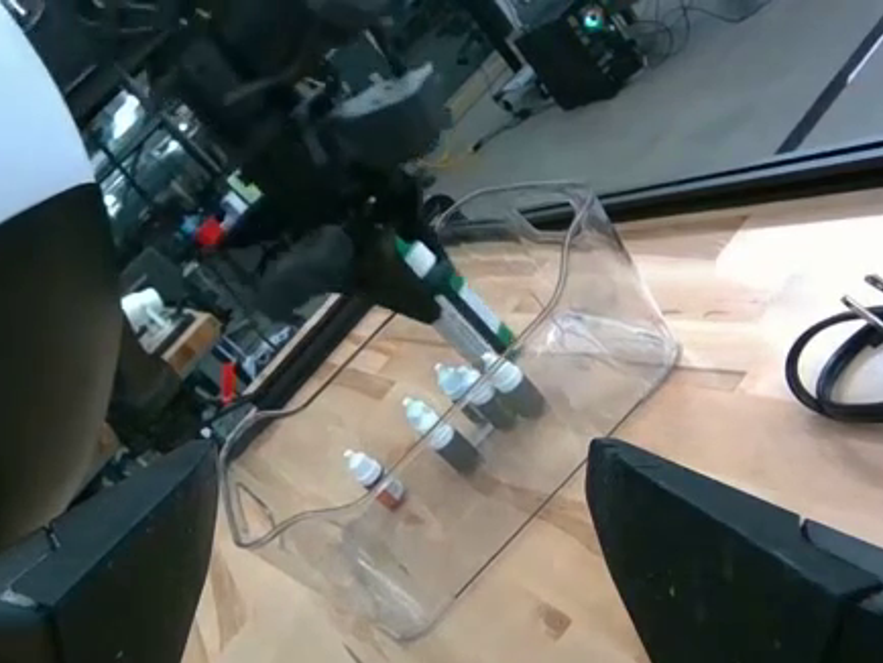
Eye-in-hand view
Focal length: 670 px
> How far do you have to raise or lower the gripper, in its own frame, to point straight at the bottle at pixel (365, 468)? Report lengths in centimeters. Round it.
The gripper should go 17 cm down.
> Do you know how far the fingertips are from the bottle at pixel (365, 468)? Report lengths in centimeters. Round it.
Close to 34 cm.
